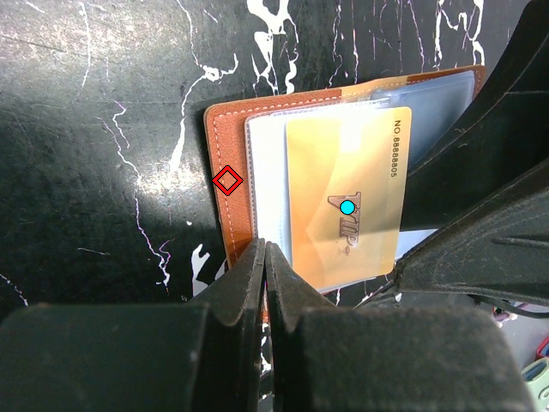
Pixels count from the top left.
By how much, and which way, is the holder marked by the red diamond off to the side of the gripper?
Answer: 0.014m to the left
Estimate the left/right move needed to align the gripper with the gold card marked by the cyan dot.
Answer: 0.038m to the right
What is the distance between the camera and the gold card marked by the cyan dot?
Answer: 0.152m
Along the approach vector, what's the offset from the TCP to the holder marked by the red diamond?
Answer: 0.012m
